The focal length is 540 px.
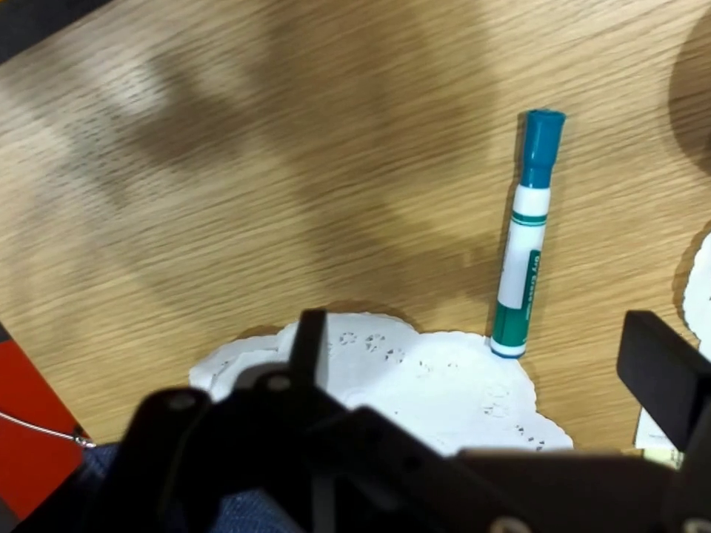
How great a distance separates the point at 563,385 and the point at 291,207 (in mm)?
188

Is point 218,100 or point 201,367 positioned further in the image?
point 201,367

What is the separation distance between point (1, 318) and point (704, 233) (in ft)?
1.342

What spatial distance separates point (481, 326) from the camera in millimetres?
306

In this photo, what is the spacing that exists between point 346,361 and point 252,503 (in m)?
0.135

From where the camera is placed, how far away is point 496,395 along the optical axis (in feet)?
1.063

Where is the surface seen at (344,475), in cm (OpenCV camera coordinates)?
(-0.2, 3.4, 8.8)

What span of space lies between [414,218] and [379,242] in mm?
23

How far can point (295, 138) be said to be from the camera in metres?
0.273

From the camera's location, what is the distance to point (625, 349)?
15.4cm

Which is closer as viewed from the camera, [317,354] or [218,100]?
[317,354]

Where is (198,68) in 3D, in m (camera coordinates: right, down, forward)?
(-0.075, -0.096, 0.265)

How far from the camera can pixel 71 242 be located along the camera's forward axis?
1.043 ft

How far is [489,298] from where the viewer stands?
29.8 centimetres

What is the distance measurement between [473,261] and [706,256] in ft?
0.380

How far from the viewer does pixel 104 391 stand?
1.205 ft

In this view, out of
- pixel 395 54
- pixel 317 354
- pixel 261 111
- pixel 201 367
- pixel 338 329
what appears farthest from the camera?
pixel 201 367

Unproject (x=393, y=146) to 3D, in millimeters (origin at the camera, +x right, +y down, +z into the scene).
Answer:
(19, -59, 267)

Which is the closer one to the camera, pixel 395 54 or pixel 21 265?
pixel 395 54

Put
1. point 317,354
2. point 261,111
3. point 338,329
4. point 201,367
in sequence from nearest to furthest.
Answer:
point 317,354, point 261,111, point 338,329, point 201,367

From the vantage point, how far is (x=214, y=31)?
25.6 cm

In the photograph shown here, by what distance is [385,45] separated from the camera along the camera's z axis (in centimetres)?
24.8

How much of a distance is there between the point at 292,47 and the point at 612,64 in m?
0.145
